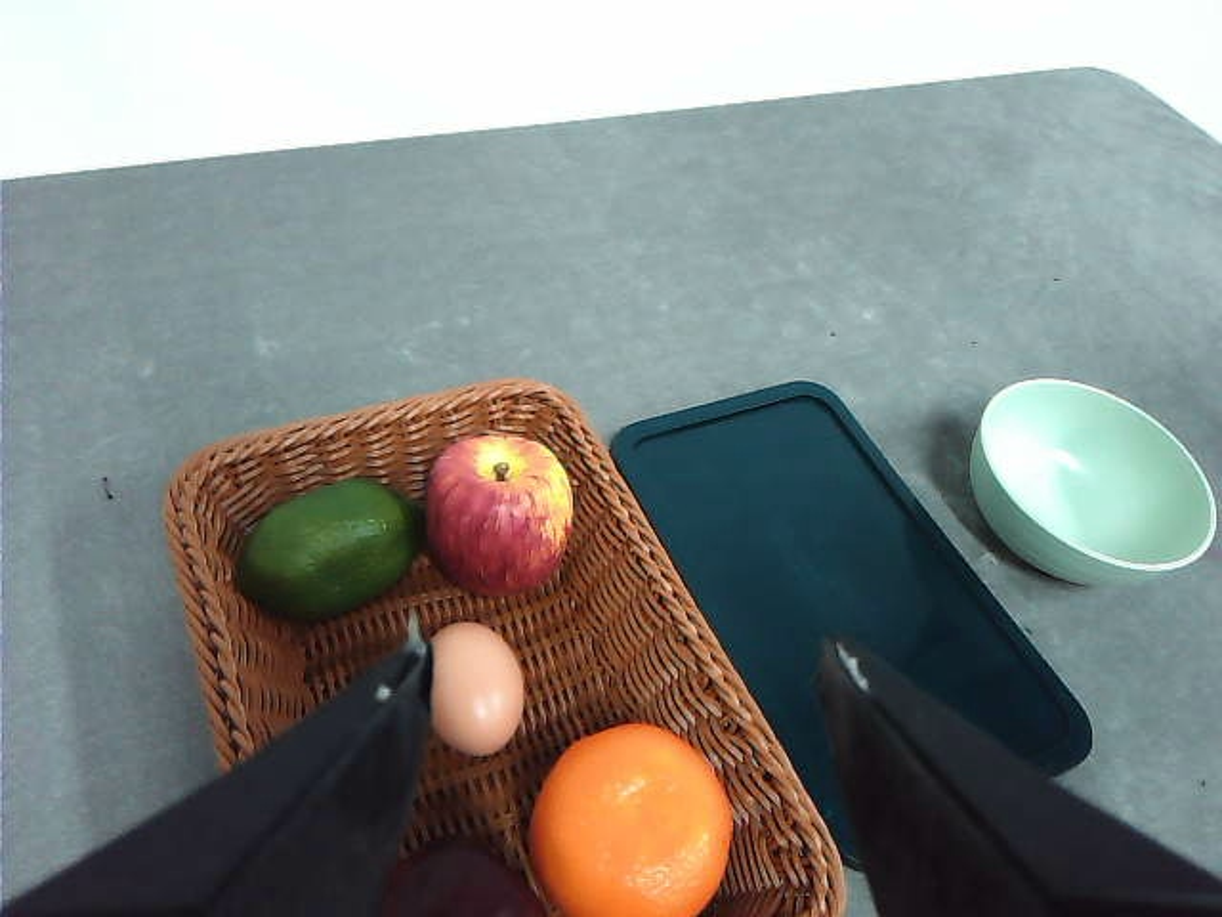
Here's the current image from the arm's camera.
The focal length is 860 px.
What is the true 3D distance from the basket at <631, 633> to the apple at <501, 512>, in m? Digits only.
0.085
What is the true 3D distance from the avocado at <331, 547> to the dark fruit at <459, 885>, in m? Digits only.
0.155
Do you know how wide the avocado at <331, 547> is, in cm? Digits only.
5.4
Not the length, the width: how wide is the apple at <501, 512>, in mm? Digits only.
68
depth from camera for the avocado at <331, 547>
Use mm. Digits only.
383
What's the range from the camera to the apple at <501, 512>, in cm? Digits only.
38.8
